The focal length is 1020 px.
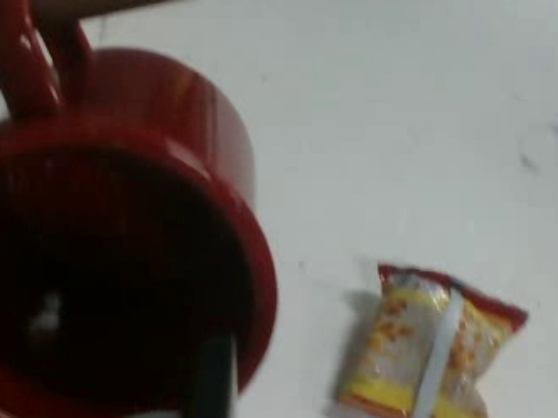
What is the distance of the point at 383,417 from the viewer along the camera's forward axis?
20.38 inches

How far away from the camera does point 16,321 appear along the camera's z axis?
31.4cm

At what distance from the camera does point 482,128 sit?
0.651 metres

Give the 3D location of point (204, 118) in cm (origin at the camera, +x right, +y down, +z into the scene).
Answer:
(-2.1, -2.6, 28.9)

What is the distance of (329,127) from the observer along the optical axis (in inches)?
24.59

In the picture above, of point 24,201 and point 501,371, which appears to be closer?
point 24,201

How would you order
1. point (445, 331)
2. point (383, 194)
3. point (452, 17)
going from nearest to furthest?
point (445, 331)
point (383, 194)
point (452, 17)

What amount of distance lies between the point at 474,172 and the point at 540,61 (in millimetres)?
113

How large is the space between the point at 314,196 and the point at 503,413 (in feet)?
0.525

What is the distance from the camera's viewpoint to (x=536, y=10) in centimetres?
71.5

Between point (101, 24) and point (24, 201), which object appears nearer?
point (24, 201)

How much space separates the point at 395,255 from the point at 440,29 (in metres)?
0.183

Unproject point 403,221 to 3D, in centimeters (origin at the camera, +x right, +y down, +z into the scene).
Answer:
(7.4, 0.7, 60.2)

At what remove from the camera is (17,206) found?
1.011 feet

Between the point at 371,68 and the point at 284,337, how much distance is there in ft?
0.661

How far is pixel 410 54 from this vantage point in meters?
0.669

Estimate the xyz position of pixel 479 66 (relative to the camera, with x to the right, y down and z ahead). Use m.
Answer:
(0.134, -0.095, 0.678)

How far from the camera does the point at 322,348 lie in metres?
0.549

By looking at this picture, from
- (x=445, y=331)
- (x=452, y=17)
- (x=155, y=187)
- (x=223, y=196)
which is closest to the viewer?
(x=223, y=196)

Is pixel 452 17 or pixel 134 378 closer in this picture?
pixel 134 378

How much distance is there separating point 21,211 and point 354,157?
0.333m

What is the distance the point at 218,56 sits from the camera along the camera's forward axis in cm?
63.3

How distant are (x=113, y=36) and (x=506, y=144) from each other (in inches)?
10.08
